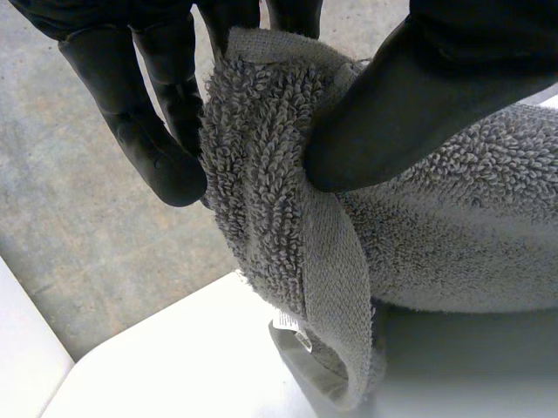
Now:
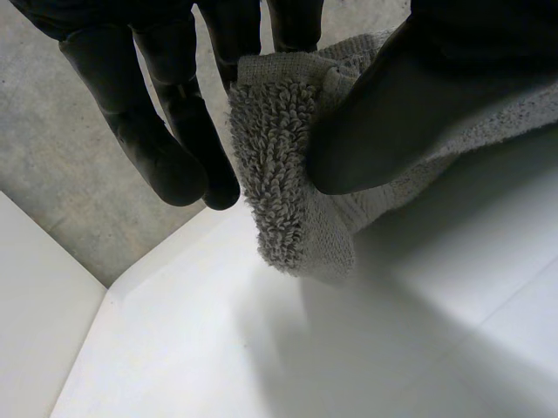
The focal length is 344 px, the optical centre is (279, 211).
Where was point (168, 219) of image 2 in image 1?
[152, 300]
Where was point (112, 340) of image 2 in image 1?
out of view
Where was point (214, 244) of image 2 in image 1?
[185, 354]
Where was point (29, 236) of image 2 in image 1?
[10, 302]
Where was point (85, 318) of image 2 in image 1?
[42, 400]
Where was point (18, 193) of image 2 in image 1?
[13, 255]
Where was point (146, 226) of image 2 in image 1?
[129, 304]
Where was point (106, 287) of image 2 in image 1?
[75, 361]
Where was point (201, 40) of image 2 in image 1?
hidden
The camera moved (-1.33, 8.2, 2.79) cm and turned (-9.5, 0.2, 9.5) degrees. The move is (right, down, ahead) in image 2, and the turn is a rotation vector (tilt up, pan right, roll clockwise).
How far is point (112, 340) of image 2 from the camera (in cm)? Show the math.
In image 1: out of view, so can't triangulate
Estimated depth ≈ 38.0 cm
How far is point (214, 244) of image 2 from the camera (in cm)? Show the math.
In image 1: (185, 354)
Lens distortion: small
With the camera's turn undone = (185, 354) rotated by (9.5, -0.2, -9.5) degrees = (208, 304)
Shift in y = 304 - 244 = 60 px
Pixels from centre = 304 - 211 = 93 px
Depth = (focal length · move down - pixels from centre · move ahead) / shift = (344 · 8.2 - 93 · 2.79) / 60 = (2820.8 - 259.47) / 60 = 2561.33 / 60 = 42.7 cm
